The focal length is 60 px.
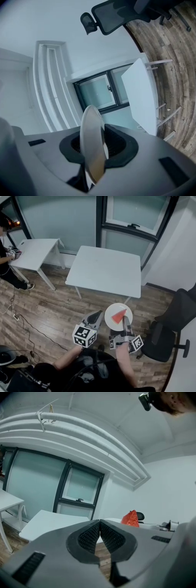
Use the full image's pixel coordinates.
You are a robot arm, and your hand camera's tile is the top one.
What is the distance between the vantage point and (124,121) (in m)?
1.417

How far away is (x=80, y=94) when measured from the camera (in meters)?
1.359

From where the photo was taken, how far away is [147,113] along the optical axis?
1.532 feet

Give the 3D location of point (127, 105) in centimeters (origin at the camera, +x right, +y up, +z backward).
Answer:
(69.5, -18.9, -127.7)

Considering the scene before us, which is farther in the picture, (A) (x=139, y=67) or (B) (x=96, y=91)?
(B) (x=96, y=91)

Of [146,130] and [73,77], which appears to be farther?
[73,77]

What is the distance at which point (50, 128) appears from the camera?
0.678 metres

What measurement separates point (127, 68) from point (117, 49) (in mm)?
532

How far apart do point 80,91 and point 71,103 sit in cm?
39.4

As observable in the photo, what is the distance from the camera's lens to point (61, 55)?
1025 millimetres

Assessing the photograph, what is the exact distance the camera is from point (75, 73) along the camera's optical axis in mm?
1021

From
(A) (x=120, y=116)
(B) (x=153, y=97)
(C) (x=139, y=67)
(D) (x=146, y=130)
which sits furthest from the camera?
(A) (x=120, y=116)

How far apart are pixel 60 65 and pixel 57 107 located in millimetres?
906

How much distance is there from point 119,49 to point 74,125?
1860 millimetres

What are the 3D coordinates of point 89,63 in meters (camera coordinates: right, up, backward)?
(-0.168, 0.654, -1.002)

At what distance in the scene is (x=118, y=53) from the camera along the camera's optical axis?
904mm

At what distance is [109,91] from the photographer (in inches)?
53.23
